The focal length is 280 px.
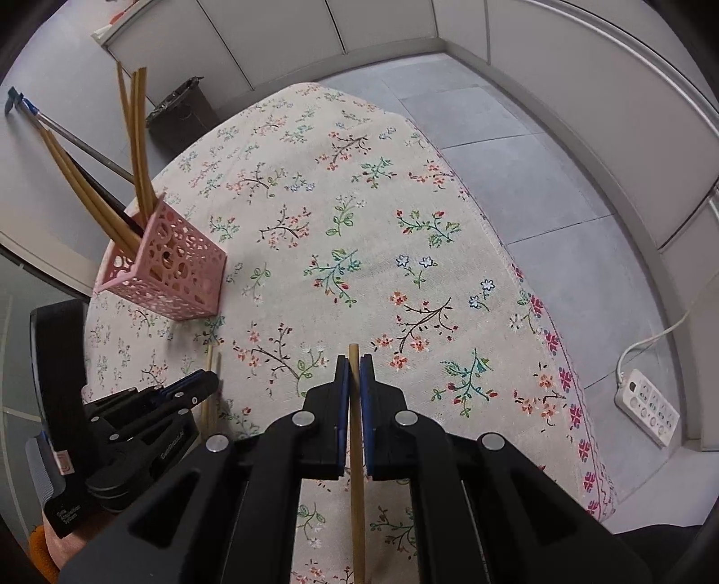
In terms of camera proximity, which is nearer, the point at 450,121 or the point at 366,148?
the point at 366,148

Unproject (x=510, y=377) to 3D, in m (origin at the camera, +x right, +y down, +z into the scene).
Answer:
(0.101, 0.052, 0.154)

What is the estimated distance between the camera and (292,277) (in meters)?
0.228

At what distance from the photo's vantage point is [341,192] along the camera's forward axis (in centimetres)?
25.1

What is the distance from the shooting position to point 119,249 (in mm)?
181

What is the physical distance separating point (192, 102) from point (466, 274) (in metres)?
1.047

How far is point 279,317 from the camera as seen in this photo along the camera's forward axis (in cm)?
21.8

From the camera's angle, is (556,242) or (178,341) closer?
(178,341)

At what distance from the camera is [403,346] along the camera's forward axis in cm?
18.5

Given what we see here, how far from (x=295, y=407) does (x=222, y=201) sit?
250 millimetres

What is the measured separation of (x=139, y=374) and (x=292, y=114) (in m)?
0.403

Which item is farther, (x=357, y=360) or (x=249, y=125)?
(x=249, y=125)

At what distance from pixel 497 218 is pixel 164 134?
109.9cm

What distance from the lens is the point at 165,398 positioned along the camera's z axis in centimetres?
15.3

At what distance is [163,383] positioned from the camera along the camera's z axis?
0.760ft

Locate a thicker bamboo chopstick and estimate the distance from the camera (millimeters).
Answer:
(355, 449), 111 millimeters

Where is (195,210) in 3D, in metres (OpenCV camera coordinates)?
(-0.206, -0.113, 0.304)

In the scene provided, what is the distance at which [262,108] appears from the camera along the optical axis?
34.9cm
